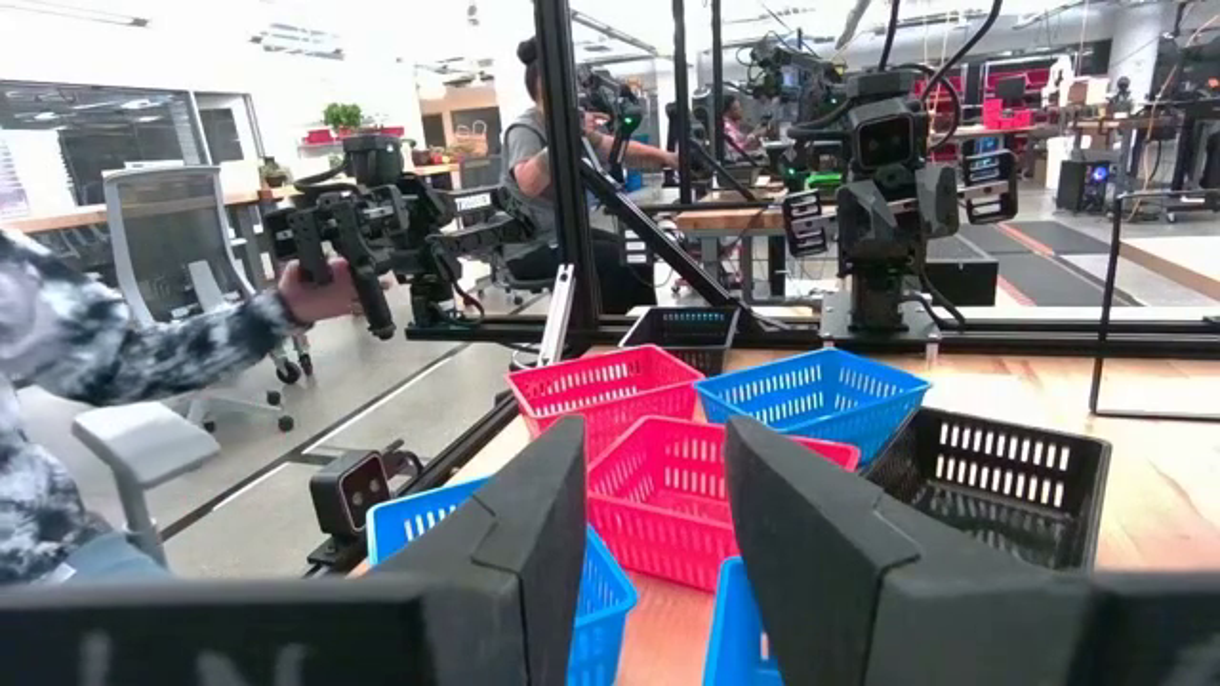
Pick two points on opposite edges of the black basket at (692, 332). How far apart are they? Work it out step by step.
Physical size ≈ 12.1 cm
Edges: (643, 315), (730, 345)
Size in the image = √((730 − 643)² + (345 − 315)²) = 92 px
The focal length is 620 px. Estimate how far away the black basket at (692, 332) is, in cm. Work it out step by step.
Depth = focal length × physical size / size in the image = 620 × 12.1 / 92 = 81.5 cm
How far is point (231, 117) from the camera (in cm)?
349.5
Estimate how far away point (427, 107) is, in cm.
413.7
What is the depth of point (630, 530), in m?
0.38
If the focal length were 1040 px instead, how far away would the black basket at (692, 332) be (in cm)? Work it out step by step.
Depth = focal length × physical size / size in the image = 1040 × 12.1 / 92 = 136.8 cm
